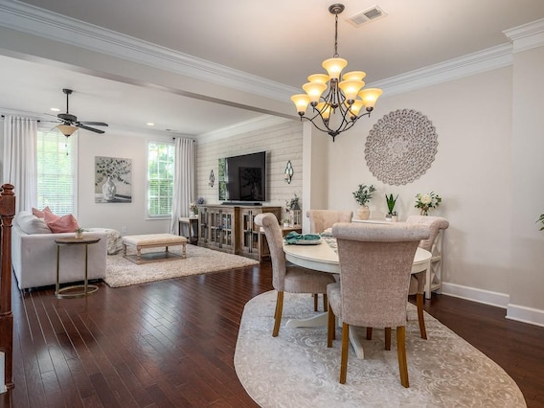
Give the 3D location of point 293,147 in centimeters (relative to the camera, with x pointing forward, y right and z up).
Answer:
(582, 38, 100)

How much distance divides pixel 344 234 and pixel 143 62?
116 inches

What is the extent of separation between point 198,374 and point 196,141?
7.17 meters

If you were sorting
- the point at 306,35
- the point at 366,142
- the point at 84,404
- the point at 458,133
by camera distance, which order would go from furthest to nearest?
the point at 366,142 > the point at 458,133 > the point at 306,35 > the point at 84,404

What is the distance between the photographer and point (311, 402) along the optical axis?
5.96 feet

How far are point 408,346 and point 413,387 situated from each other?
1.97ft

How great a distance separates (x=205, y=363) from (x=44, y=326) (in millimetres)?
1621

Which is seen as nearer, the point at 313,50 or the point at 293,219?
the point at 313,50

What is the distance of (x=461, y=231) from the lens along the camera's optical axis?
387cm

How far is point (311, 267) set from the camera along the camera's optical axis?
2.32 meters

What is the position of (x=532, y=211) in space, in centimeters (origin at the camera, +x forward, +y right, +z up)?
(311, 244, -7)

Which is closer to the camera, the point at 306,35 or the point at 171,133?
the point at 306,35

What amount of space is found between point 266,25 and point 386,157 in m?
2.43

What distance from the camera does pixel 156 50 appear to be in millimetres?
3477

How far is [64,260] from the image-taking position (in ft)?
13.0

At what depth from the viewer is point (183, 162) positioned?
27.0ft

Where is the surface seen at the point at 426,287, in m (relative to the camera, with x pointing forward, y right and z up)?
(3.79, 1.77, -0.96)

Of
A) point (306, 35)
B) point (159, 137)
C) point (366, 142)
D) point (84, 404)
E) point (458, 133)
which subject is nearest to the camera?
point (84, 404)

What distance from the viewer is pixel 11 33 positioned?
2.79m

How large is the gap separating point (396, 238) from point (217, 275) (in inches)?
133

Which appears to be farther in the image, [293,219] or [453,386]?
[293,219]

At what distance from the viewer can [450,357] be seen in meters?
2.37

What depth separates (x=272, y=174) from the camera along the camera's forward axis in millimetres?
6263
